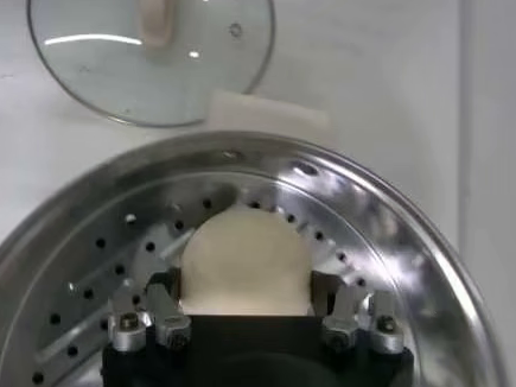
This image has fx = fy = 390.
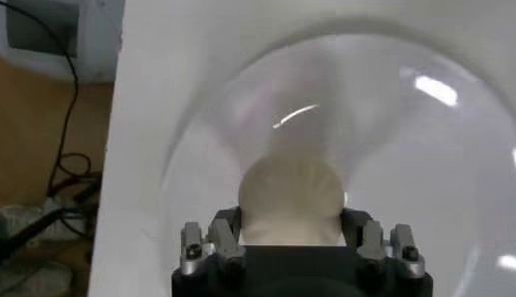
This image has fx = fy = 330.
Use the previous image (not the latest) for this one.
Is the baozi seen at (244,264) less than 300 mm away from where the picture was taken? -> yes
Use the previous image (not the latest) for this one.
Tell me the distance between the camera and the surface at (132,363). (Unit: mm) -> approx. 134 mm
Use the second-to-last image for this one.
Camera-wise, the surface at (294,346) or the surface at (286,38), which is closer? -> the surface at (294,346)
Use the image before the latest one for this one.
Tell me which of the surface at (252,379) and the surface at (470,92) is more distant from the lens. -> the surface at (470,92)
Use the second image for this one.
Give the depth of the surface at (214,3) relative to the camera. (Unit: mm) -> approx. 274 mm
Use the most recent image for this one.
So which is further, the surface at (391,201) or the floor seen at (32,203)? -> the floor seen at (32,203)
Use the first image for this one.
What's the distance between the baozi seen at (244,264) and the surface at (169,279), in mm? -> approx. 44 mm
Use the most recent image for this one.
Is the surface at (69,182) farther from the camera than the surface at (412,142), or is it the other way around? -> the surface at (69,182)
